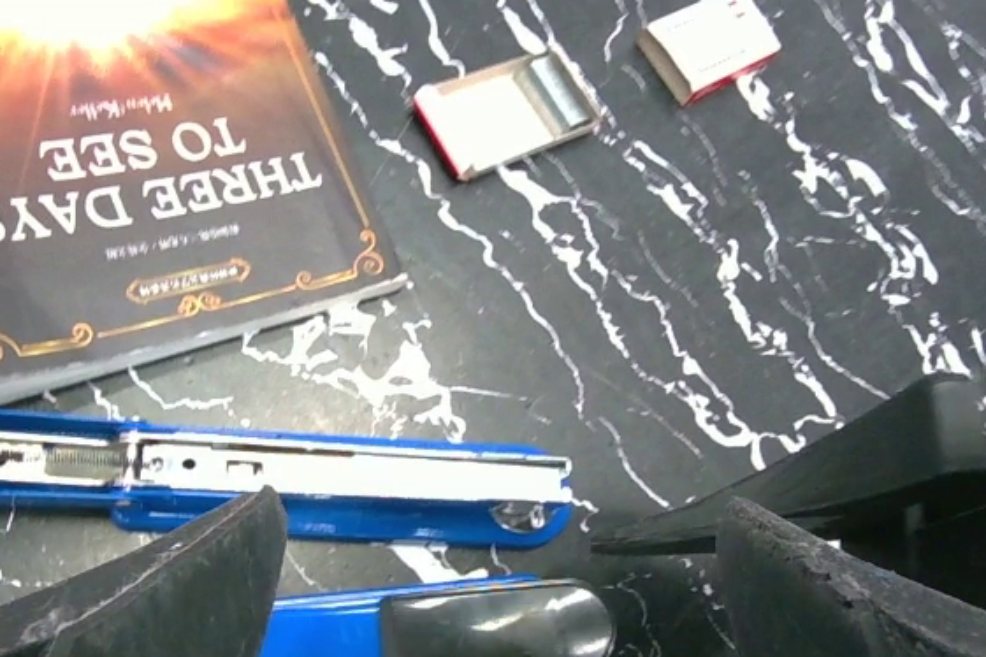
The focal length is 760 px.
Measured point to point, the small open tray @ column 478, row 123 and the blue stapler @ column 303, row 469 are 16.5 cm apart.
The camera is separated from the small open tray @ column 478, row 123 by 31.0 cm.
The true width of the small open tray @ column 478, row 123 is 4.2 cm.
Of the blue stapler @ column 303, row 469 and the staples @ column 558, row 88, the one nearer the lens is the blue stapler.
